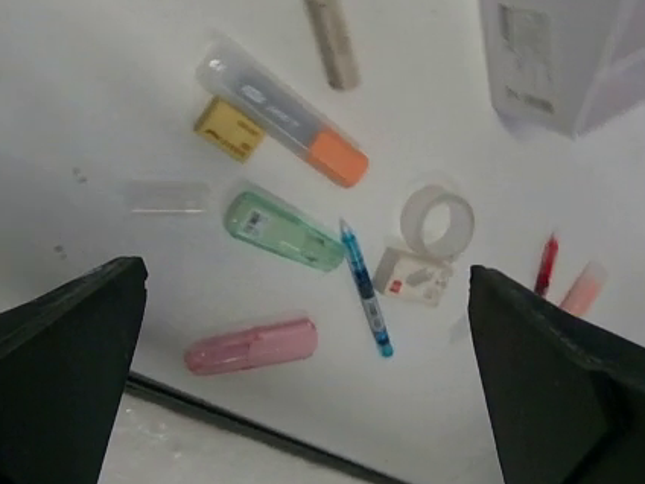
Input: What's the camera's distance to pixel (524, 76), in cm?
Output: 35.9 cm
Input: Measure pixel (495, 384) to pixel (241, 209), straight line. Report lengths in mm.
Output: 225 mm
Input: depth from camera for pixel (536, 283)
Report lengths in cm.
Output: 50.1 cm
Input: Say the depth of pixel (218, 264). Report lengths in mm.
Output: 354 mm
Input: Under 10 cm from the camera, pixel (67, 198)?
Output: nope
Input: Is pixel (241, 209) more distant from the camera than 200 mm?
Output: yep
